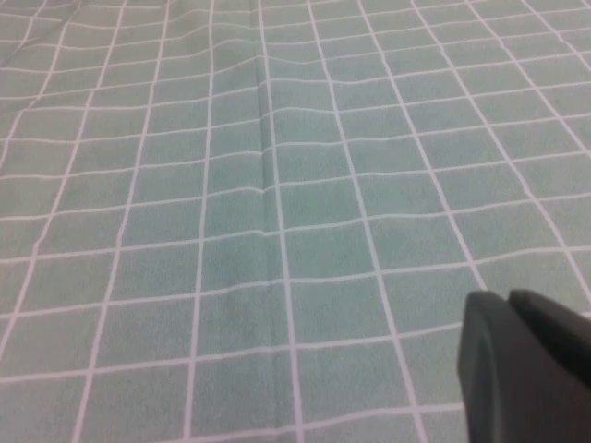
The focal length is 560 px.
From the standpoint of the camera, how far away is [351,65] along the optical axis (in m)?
0.450

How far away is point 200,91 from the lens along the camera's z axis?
1.448 ft

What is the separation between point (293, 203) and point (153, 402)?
14.1 centimetres

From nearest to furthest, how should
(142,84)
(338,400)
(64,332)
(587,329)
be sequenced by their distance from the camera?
1. (587,329)
2. (338,400)
3. (64,332)
4. (142,84)

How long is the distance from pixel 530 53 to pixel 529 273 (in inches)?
9.20

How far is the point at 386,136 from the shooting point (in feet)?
1.227

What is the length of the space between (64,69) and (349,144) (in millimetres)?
276

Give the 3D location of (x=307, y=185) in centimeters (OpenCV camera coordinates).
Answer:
(1.2, -2.6, 34.4)

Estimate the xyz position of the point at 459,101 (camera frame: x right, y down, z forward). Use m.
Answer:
(0.121, -0.090, 0.397)

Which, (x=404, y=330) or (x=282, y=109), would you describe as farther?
(x=282, y=109)

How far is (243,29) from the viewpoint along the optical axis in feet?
1.697

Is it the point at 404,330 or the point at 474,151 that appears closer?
the point at 404,330

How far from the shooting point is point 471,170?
1.115 ft

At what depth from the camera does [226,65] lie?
469mm

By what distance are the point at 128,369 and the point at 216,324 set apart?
0.045 metres

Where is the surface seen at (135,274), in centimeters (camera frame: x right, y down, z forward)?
(-8.3, 2.5, 30.3)

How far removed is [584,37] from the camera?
44.8 centimetres

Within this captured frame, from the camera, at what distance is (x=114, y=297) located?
29.2 centimetres

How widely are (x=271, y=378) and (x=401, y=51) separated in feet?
1.037

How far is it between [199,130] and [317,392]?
0.227 meters

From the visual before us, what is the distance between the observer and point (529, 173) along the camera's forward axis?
332 millimetres

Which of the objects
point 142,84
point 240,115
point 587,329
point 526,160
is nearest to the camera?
point 587,329
